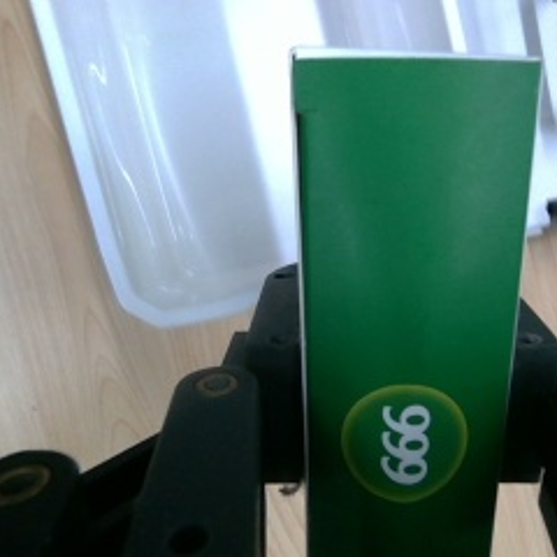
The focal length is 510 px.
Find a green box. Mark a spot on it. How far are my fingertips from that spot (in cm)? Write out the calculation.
Where the fingertips would meet: at (380, 307), depth ≈ 11.2 cm
Green box: at (418, 121), depth ≈ 6.2 cm
Forward = object depth - fingertip depth = 6.2 - 11.2 = -5.0 cm
Right of the fingertips ≈ 0.1 cm
Down from the fingertips ≈ -2.6 cm
Straight-line distance = √(forward² + right² + down²) = √((-5.0)² + 0.1² + (-2.6)²) = 5.6 cm
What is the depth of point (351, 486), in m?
0.077
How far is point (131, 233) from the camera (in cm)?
32.5
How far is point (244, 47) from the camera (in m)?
0.334
